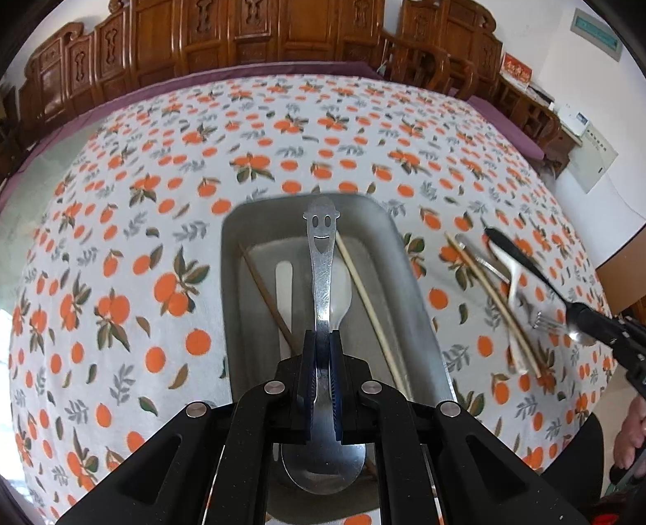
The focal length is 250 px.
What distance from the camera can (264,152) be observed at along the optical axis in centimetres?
29.5

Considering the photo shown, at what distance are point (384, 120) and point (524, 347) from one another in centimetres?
40.2

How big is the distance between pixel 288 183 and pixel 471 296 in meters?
0.227

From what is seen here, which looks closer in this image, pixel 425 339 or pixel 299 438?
pixel 299 438

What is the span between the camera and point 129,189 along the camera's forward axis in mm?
247

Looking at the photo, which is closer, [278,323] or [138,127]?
[278,323]

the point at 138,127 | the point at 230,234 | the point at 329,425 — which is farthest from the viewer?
the point at 138,127

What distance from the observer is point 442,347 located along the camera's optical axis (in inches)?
7.51

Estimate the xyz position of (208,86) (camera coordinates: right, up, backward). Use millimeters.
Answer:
(-257, 403, -428)

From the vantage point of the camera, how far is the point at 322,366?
0.399 ft

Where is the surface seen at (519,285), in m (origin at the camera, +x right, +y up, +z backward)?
(0.238, -0.024, -0.238)

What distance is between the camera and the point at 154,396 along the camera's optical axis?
0.142 m

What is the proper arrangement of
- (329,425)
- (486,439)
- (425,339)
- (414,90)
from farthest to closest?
(414,90) > (425,339) > (329,425) > (486,439)

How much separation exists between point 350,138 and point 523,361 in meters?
0.360

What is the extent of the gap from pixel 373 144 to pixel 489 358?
12.07 inches

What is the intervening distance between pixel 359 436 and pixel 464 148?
48.7 centimetres

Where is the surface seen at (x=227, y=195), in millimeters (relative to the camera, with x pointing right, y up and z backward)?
(-101, 72, -250)

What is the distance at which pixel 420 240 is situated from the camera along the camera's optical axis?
0.814 ft

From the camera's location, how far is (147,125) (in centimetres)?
33.2

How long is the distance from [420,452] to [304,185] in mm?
262

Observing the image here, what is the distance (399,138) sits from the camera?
355mm

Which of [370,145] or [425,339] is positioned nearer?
[425,339]

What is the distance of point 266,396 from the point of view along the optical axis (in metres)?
0.072
